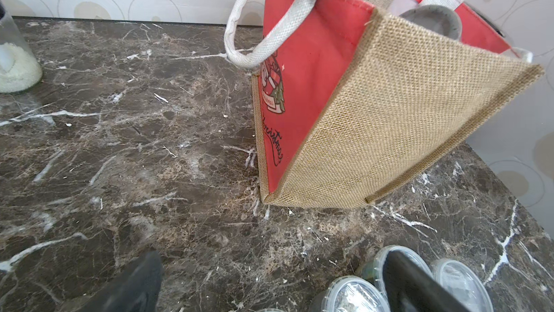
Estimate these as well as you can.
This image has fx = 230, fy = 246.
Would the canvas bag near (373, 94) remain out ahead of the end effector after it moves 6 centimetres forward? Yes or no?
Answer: Yes.
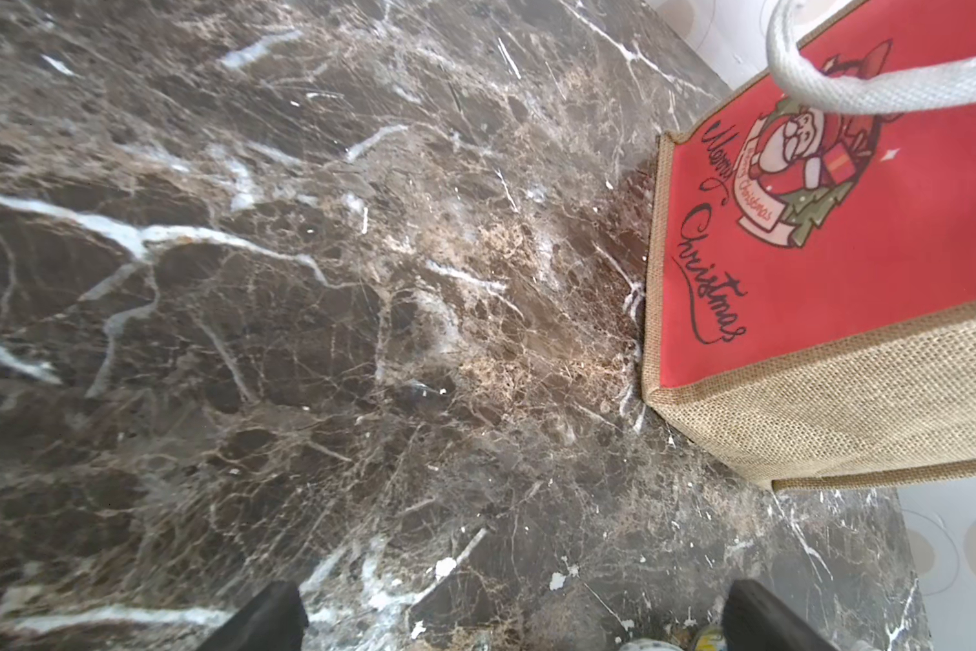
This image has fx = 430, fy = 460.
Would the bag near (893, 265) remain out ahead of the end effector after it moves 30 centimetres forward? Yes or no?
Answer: No.
